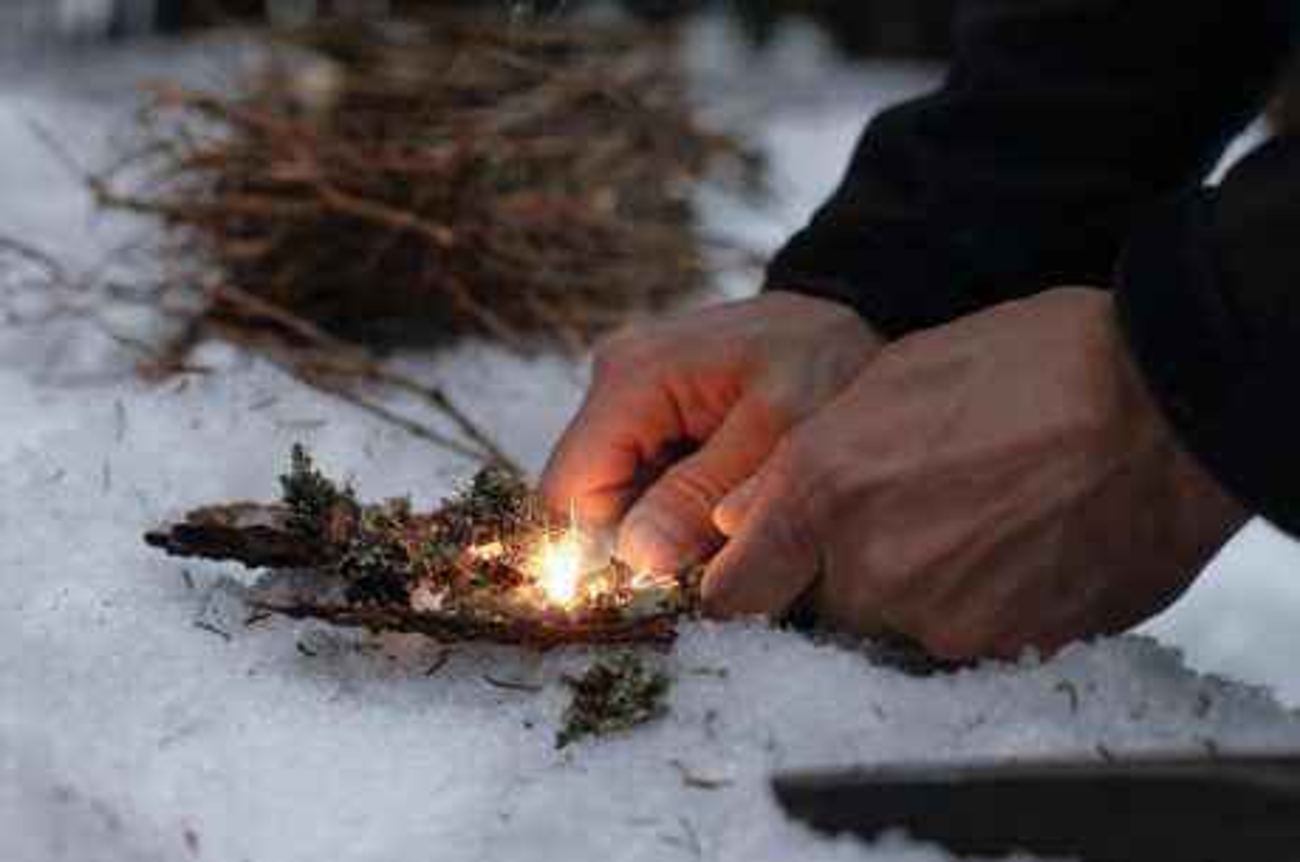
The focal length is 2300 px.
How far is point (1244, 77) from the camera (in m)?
0.719
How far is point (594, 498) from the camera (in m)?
0.739
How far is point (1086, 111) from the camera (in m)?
0.718
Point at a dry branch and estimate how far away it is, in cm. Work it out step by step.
Pixel: (433, 563)
Edges: (151, 535), (693, 609)
Size in pixels = sqrt((693 - 151)^2 + (609 - 535)^2) = 547 px
Real size: about 16.0 cm
Depth = focal length * real size / size in pixels = 2300 * 16.0 / 547 = 67.3 cm
